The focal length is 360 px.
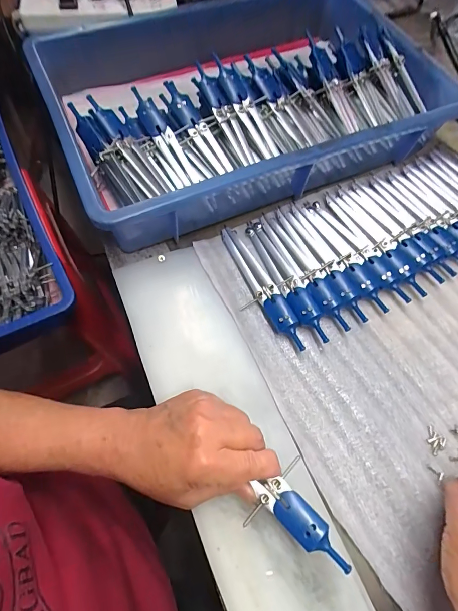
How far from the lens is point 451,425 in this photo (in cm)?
32.1

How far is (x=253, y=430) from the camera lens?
0.886 ft

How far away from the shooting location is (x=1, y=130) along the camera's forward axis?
55.7cm

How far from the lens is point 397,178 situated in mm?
436

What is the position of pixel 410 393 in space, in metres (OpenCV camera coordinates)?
(0.162, 0.078, 0.331)

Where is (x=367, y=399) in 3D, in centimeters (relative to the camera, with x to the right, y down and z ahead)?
(12.2, 8.2, 32.6)

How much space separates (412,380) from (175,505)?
0.754ft

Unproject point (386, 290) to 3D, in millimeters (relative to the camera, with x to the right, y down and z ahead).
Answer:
(153, -15, 356)

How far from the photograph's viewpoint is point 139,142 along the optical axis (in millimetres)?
365

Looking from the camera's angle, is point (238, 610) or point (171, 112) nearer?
point (238, 610)

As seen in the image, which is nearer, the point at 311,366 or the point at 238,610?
the point at 238,610

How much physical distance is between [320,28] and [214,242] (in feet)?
1.301

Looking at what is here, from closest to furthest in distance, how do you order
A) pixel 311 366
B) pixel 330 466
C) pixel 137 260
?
pixel 330 466 → pixel 311 366 → pixel 137 260

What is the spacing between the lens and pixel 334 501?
0.287 metres

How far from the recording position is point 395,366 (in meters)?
0.340

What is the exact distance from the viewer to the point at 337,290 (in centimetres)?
34.9

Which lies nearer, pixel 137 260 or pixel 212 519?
pixel 212 519

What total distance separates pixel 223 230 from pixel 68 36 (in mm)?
296

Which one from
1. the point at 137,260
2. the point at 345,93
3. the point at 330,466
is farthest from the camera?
the point at 345,93

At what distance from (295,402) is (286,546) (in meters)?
0.103

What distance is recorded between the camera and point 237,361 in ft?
1.058

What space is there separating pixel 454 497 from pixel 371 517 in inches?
2.37

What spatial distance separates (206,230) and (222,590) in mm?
306
